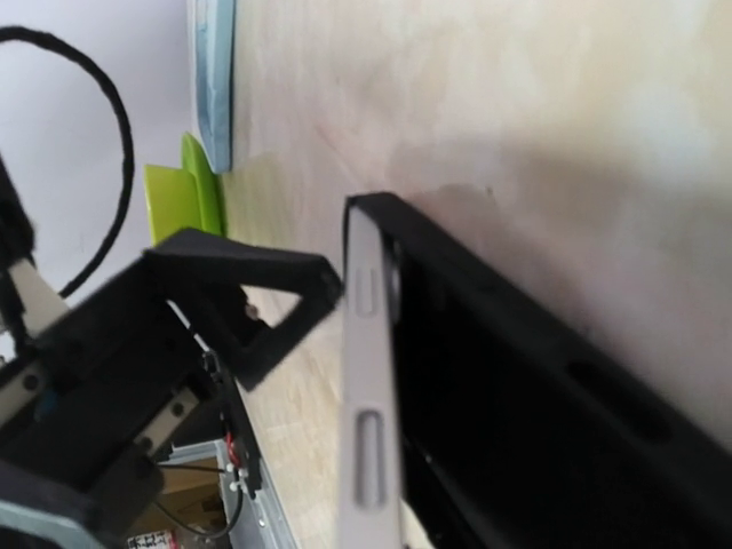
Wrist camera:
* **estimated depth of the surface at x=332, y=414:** 25.2 cm
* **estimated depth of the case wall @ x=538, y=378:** 8.5 cm
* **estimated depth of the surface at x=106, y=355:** 19.5 cm
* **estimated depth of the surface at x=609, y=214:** 8.7 cm
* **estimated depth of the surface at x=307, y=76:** 21.6 cm
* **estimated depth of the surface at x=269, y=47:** 26.1 cm
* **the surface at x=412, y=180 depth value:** 14.8 cm
